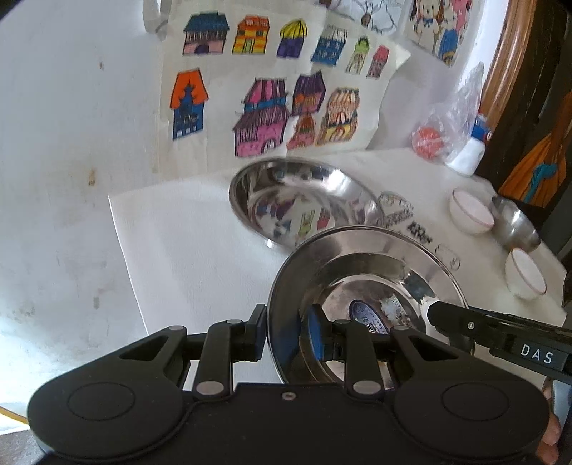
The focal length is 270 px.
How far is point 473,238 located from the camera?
0.36m

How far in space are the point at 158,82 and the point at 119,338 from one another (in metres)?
0.46

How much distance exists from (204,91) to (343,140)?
0.858ft

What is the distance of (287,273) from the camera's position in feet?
0.57

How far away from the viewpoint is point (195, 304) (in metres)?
0.20

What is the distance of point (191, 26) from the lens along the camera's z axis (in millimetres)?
185

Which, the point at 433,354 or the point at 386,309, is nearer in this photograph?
the point at 433,354

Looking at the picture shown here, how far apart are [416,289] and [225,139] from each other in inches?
10.90

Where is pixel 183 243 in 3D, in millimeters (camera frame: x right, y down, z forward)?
(-100, -4, 242)

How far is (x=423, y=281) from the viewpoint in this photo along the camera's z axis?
19.5 centimetres

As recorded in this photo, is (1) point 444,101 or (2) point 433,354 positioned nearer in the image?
(2) point 433,354

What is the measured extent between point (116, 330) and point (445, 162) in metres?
0.81

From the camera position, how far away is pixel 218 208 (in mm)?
285

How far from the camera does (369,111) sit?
1.394 feet

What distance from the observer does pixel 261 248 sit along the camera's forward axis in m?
0.26

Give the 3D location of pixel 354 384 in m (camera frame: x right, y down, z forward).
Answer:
(0.017, 0.035, 0.060)

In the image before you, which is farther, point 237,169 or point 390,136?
point 390,136

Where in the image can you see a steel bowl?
(515, 225)
